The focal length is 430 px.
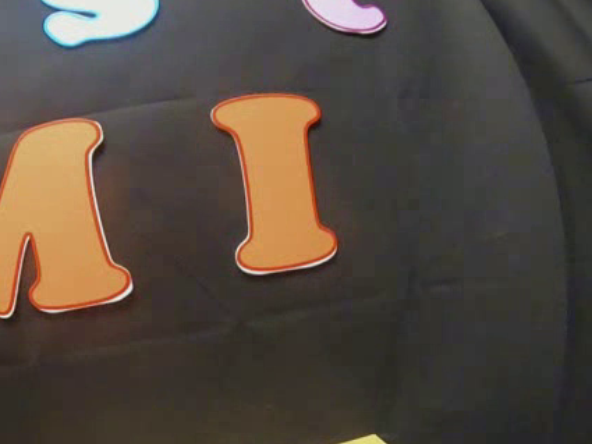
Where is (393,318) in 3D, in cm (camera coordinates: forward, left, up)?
(51.0, -12.5, -12.6)

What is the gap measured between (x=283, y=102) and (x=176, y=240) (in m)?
0.21

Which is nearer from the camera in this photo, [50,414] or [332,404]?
[50,414]

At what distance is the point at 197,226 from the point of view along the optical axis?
416mm

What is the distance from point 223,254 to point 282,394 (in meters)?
0.20

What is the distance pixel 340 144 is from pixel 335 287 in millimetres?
188

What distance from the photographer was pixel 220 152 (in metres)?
0.42

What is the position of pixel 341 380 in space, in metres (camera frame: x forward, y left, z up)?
(0.489, -0.063, -0.216)

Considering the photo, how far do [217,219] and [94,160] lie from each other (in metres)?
0.14

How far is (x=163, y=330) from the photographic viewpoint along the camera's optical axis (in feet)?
1.32

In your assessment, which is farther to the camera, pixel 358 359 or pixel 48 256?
pixel 358 359

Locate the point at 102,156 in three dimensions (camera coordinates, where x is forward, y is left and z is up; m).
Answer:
(0.377, 0.176, 0.083)

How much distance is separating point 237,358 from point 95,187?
0.26 m

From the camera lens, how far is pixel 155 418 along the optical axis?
40.0 centimetres

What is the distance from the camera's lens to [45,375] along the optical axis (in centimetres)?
35.3

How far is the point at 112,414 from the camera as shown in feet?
1.25

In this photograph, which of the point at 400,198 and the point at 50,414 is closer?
the point at 50,414

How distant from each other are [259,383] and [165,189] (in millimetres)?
265

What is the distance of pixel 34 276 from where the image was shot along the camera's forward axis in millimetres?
352

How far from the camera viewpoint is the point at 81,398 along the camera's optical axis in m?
0.37

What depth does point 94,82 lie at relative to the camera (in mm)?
370
